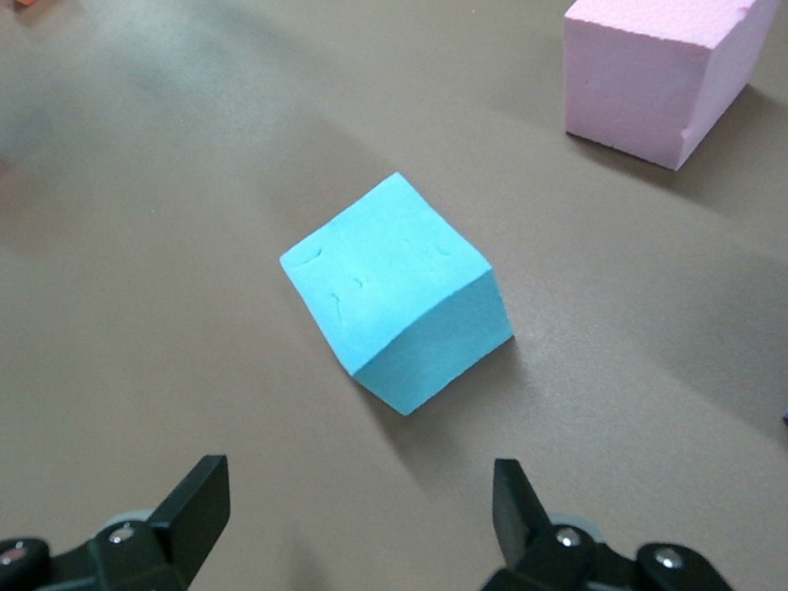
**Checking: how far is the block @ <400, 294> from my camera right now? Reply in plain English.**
Roughly 6.5 inches.

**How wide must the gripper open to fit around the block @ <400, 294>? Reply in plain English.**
About 2.3 inches, judging by the image.

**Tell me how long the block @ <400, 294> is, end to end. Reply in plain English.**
Maybe 3.3 inches.

